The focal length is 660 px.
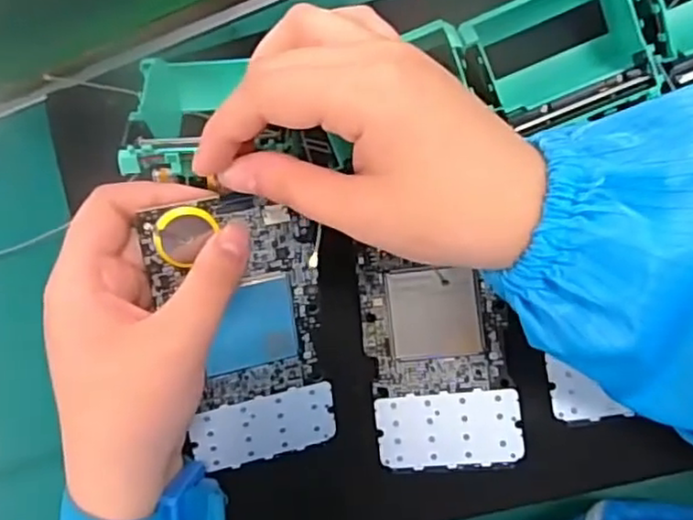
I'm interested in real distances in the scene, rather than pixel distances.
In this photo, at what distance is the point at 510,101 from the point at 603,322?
0.425ft

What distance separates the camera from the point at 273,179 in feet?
0.751

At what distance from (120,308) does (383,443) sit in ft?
0.468

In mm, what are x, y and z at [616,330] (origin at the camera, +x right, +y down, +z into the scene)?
(87, 23, 215)

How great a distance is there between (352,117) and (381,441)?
17.1 cm

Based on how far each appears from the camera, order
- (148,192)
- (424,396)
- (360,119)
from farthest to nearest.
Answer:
(424,396) → (148,192) → (360,119)

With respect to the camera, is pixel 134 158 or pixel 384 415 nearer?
pixel 134 158

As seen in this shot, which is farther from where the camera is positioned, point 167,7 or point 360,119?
point 167,7

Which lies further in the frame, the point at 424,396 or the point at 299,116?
the point at 424,396

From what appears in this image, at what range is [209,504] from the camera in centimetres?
27.7

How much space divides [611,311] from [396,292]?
4.37 inches

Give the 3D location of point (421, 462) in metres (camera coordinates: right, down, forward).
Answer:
(0.035, 0.095, 0.310)

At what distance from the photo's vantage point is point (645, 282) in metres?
0.203

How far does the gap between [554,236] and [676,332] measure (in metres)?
0.057

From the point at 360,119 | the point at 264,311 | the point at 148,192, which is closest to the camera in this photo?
the point at 360,119

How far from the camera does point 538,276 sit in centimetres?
21.7

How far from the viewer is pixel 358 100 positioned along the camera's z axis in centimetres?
19.8

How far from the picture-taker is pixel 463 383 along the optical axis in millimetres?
305

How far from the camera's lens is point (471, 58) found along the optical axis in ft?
0.905

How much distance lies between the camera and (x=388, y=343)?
1.015 feet

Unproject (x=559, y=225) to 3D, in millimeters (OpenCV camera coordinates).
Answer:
(67, -11, 208)

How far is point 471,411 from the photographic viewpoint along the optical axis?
0.306 meters

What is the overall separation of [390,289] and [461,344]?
1.61 inches
